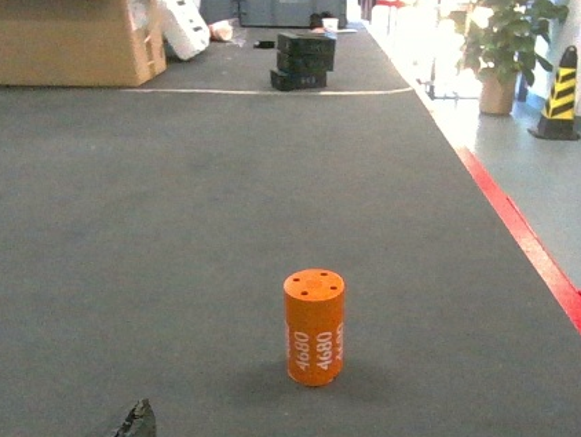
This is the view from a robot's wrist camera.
**How wide is the orange cap at (x=314, y=291) where the fingers would close on it (centimeters)?**
4.0 centimeters.

**I need the length of the orange cap at (x=314, y=291). Answer in centimeters.**
8.8 centimeters.

**What is the depth value of the orange cap at (x=314, y=291) (centimeters)?**
39.4 centimeters.

